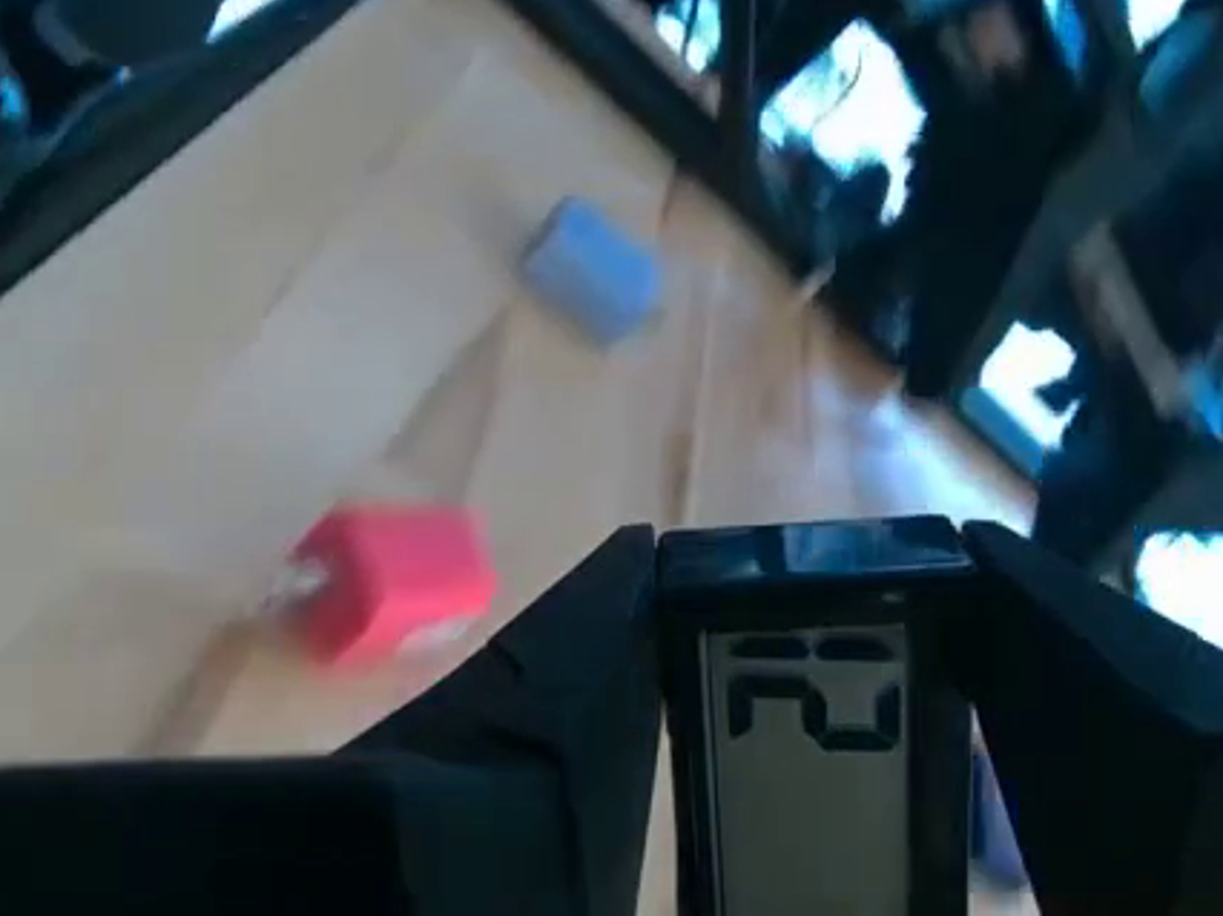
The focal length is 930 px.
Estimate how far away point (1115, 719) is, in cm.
6.9
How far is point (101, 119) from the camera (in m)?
0.282
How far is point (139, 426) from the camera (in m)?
0.238
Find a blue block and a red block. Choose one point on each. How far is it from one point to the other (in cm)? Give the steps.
Blue block: pixel (589, 268), depth ≈ 40.5 cm
Red block: pixel (397, 561), depth ≈ 23.4 cm
Difference across the image ≈ 10.1 cm
Depth difference = 40.5 - 23.4 = 17.1 cm
Straight-line distance = √(difference across the image² + depth difference²) = √(10.1² + 17.1²) = 19.9 cm
